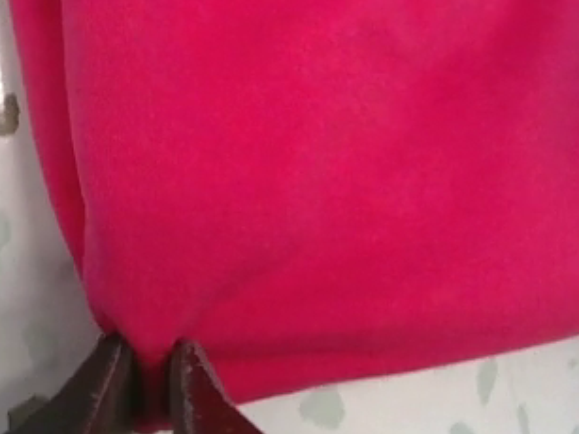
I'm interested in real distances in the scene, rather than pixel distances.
the spot at pixel 470,208 to the spot at pixel 540,312 dist:
3.5 cm
the spot at pixel 512,359 to the spot at pixel 474,129 dist:
8.2 cm
the spot at pixel 289,251 to the spot at pixel 140,268 dist:
3.6 cm
depth reading for the spot at pixel 470,208:
19.6 cm
range to the spot at pixel 474,129:
20.1 cm
which farther the spot at pixel 289,251 or the spot at pixel 512,359:
the spot at pixel 512,359
depth at the spot at pixel 572,146:
21.8 cm
camera depth of the spot at pixel 540,312:
20.4 cm
